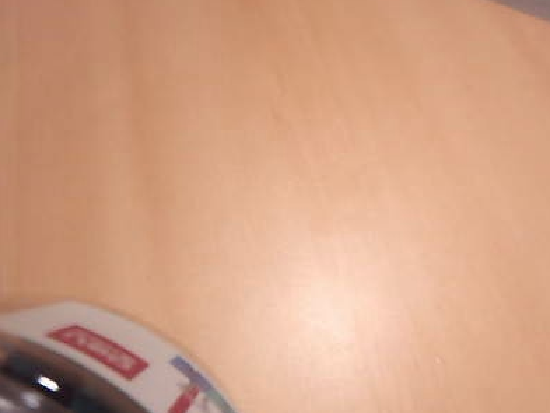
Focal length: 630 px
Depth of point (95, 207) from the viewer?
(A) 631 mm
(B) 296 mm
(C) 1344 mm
B
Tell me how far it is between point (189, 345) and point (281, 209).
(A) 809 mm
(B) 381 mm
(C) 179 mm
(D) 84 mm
D
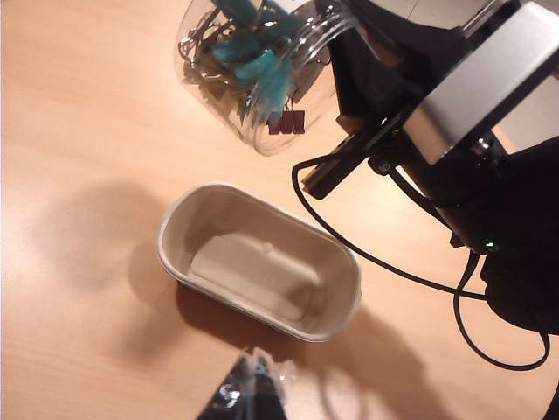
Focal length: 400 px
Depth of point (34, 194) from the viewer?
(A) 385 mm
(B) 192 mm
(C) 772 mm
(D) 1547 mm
A
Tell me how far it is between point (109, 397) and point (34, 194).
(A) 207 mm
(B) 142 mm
A
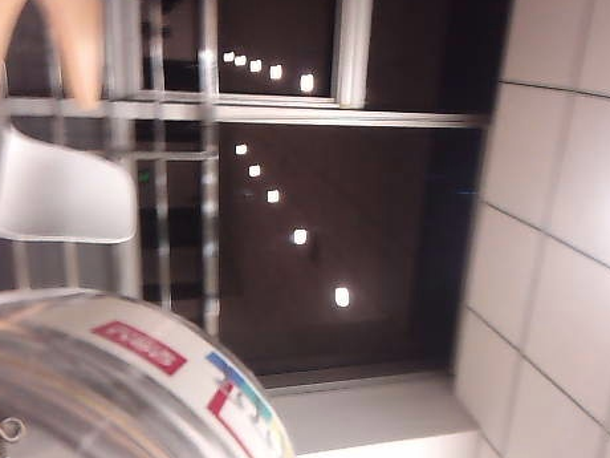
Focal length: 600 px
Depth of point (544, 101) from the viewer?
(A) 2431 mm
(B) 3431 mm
A
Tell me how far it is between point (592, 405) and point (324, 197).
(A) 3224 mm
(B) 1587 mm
B
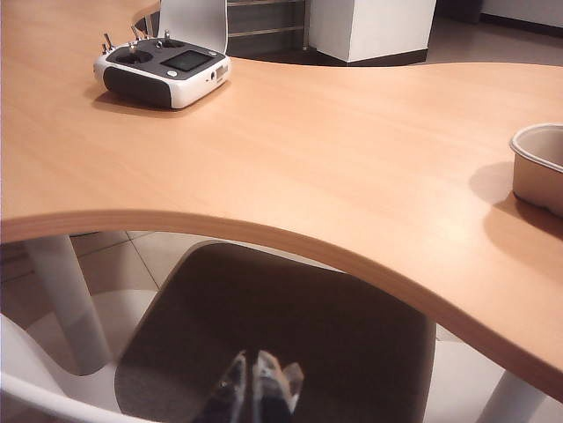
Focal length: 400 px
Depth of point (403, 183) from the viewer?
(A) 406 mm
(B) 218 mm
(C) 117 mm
A
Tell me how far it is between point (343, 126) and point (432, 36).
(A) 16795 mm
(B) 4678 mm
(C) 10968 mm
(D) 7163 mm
B
